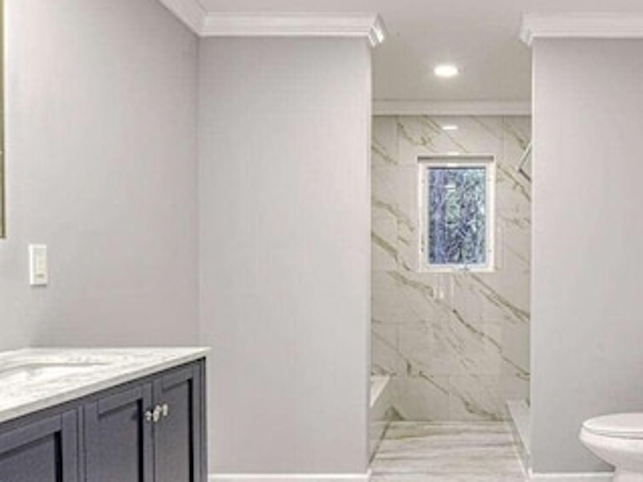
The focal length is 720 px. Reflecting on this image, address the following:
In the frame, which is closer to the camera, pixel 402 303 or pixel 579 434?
pixel 579 434

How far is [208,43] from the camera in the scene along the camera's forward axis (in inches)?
148

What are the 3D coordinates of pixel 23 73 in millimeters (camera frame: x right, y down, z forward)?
(-847, -481, 2321)

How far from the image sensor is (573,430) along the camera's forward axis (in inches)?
132

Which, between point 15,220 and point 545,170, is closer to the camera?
point 15,220

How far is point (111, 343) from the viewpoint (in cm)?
277

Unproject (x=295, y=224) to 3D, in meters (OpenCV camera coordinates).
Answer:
(-0.12, -0.08, 3.65)

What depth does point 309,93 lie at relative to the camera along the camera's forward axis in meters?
3.66

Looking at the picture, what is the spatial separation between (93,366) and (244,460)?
6.35 ft

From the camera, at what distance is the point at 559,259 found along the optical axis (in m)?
3.41

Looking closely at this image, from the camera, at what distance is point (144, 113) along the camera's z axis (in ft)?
10.2

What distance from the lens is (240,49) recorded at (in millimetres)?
3729

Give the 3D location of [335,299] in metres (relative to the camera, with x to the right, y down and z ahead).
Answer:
(0.08, 0.29, 3.60)

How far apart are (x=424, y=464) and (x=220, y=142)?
207 cm

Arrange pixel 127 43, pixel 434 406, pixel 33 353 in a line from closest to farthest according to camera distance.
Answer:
pixel 33 353, pixel 127 43, pixel 434 406

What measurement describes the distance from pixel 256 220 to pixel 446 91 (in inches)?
76.5

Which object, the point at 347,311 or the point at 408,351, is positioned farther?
the point at 408,351

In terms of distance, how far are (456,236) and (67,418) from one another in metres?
4.21

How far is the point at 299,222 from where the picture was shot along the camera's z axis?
365cm

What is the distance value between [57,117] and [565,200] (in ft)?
7.29

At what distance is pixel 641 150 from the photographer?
3.36m

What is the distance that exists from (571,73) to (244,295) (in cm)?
194

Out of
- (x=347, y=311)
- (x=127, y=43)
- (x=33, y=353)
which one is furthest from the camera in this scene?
(x=347, y=311)
